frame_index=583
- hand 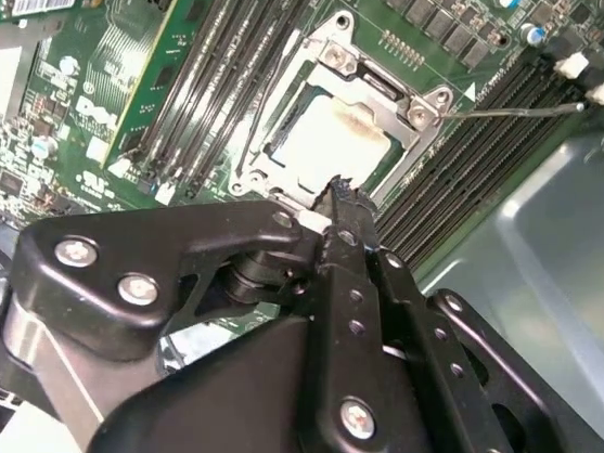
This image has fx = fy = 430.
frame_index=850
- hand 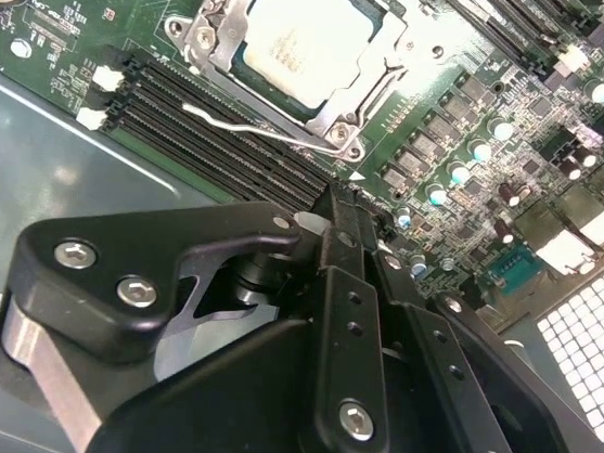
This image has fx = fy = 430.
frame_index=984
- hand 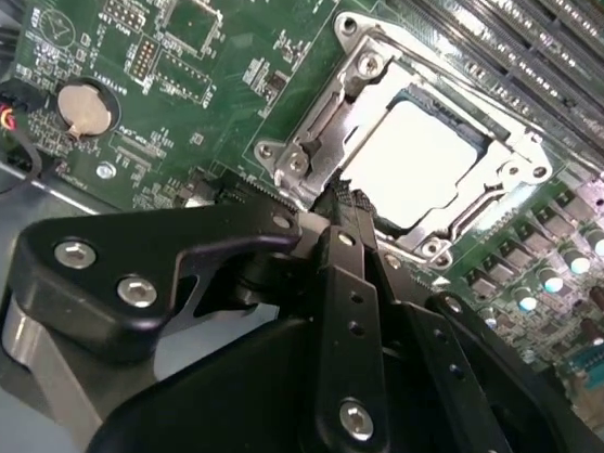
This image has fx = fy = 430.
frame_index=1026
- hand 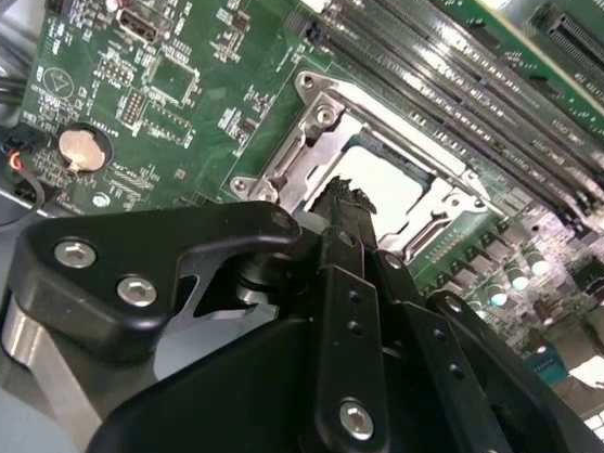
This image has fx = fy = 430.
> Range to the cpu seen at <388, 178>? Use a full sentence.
The cpu seen at <388, 178> appears at a camera distance of 7.2 inches.
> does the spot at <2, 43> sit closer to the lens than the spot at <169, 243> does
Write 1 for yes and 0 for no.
0
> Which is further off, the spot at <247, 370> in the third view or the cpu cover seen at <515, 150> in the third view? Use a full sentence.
Comparing the cpu cover seen at <515, 150> in the third view and the spot at <247, 370> in the third view, the more distant object is the cpu cover seen at <515, 150> in the third view.
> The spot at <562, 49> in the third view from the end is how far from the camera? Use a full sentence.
Along the camera's viewing axis, the spot at <562, 49> in the third view from the end is 6.4 inches out.
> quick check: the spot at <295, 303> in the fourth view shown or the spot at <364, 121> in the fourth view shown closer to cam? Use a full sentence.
The nearer to the camera, of the spot at <295, 303> in the fourth view shown and the spot at <364, 121> in the fourth view shown, is the spot at <295, 303> in the fourth view shown.
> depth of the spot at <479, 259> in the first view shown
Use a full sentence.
The z-distance from the camera to the spot at <479, 259> in the first view shown is 8.6 inches.
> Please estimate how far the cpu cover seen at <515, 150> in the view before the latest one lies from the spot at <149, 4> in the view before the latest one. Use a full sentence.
The Euclidean distance from the cpu cover seen at <515, 150> in the view before the latest one to the spot at <149, 4> in the view before the latest one measures 5.6 inches.
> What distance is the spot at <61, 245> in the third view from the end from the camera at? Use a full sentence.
The depth at the spot at <61, 245> in the third view from the end is 2.8 inches.
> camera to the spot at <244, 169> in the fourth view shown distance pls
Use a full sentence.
From the look of it, the spot at <244, 169> in the fourth view shown is 7.6 inches from the camera.
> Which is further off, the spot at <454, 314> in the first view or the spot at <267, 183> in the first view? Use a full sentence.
Between the spot at <454, 314> in the first view and the spot at <267, 183> in the first view, the more distant from the lens is the spot at <267, 183> in the first view.
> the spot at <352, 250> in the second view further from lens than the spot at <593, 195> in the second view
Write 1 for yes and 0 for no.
0
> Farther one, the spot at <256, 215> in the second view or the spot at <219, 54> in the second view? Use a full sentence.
In terms of distance to the camera, between the spot at <256, 215> in the second view and the spot at <219, 54> in the second view the larger belongs to the spot at <219, 54> in the second view.
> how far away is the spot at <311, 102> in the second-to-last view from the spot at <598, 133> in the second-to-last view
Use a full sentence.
The vector from the spot at <598, 133> in the second-to-last view to the spot at <311, 102> in the second-to-last view has a length of 4.2 inches.
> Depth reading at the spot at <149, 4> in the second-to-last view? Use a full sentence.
Seen from the camera, the spot at <149, 4> in the second-to-last view lies at a depth of 5.8 inches.
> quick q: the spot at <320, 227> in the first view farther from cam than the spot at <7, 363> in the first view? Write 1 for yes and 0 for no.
1
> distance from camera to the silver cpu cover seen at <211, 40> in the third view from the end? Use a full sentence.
Along the camera's viewing axis, the silver cpu cover seen at <211, 40> in the third view from the end is 6.9 inches out.
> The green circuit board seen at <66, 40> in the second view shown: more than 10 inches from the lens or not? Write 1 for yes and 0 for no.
0
